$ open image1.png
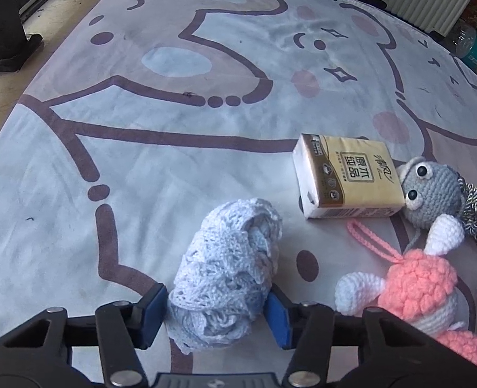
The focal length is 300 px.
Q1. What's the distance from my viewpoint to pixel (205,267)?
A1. I'd estimate 5.5 inches.

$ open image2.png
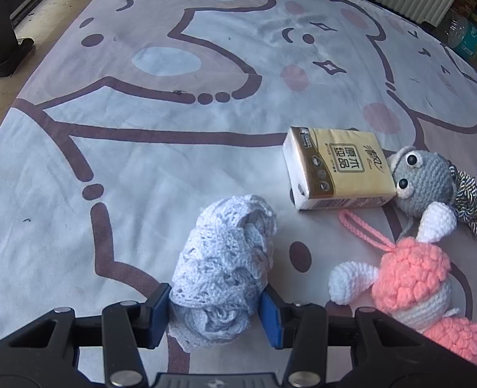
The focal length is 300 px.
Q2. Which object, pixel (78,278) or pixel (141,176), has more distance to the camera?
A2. That would be pixel (141,176).

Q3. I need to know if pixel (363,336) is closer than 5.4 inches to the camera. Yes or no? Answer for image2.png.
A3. yes

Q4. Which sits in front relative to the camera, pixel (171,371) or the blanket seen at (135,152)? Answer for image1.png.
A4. That's pixel (171,371).

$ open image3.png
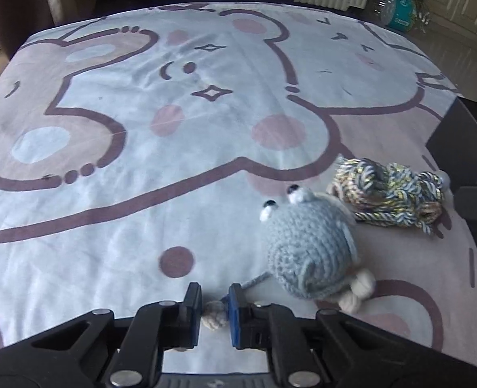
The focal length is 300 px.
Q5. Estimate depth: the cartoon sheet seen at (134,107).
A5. The depth is 10.0 inches.

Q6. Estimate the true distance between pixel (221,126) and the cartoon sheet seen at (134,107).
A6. Approximately 3.3 inches.

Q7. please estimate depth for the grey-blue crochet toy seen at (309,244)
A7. 5.8 inches.

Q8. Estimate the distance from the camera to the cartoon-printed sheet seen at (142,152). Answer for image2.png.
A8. The camera is 8.0 inches from the cartoon-printed sheet seen at (142,152).

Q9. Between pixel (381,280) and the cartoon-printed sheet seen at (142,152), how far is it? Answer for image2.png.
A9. They're about 7.1 inches apart.

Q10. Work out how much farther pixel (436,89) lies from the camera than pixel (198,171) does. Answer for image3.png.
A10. About 6.0 inches further away.

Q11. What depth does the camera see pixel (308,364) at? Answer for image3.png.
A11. Depth: 2.5 inches.

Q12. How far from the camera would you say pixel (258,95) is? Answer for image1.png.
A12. Approximately 9.7 inches.

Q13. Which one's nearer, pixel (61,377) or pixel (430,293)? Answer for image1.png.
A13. That's pixel (61,377).

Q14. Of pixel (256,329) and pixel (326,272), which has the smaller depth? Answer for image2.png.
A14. Pixel (256,329) sits closer.

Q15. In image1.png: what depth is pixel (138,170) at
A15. The depth is 7.6 inches.

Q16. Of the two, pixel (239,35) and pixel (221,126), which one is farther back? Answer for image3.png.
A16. Pixel (239,35) is further away.

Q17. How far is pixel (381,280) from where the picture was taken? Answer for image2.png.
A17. 6.5 inches from the camera.

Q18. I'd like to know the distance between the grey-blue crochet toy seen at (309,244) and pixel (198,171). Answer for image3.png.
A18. It comes to 4.0 inches.

